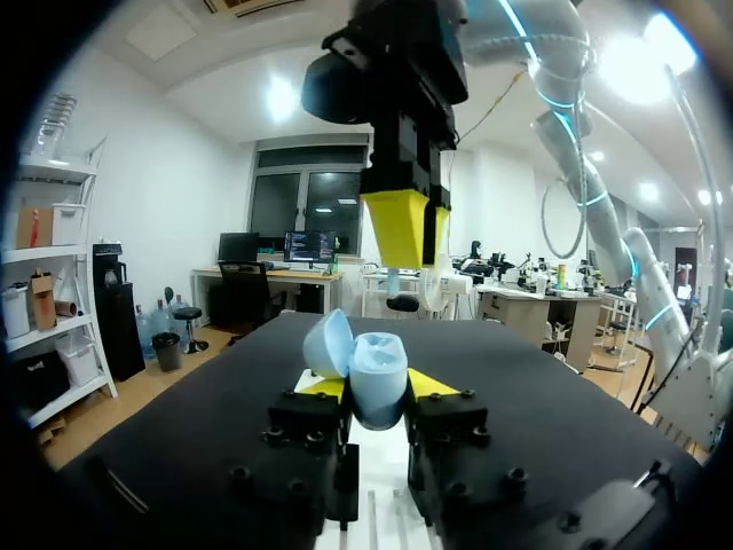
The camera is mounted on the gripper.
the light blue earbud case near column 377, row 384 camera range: 9 centimetres
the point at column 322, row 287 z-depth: 221 centimetres
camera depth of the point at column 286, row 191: 286 centimetres
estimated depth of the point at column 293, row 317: 66 centimetres
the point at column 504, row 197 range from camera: 251 centimetres
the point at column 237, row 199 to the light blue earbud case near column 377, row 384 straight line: 340 centimetres
